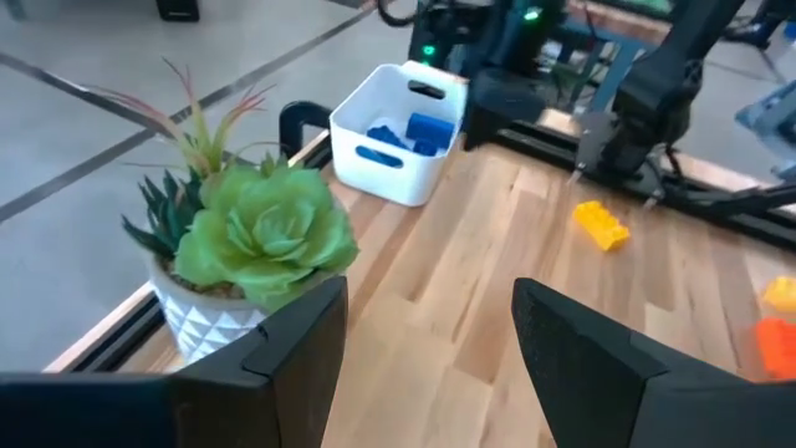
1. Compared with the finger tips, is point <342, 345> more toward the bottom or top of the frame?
Point <342, 345> is nearer the bottom of the frame than the finger tips.
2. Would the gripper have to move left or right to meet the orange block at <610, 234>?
Right.
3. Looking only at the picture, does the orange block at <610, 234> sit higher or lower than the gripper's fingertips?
In the picture, the orange block at <610, 234> appears higher than the gripper's fingertips.
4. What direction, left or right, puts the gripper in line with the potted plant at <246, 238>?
That's left.
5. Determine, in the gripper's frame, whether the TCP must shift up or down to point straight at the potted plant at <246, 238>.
You'd move down.
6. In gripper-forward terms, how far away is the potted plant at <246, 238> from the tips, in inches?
4 in along the approach axis.
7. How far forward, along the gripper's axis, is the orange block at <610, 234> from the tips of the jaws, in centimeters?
36 cm from the fingertips.
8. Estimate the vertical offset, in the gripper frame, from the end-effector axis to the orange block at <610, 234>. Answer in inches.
Go 5 in down.
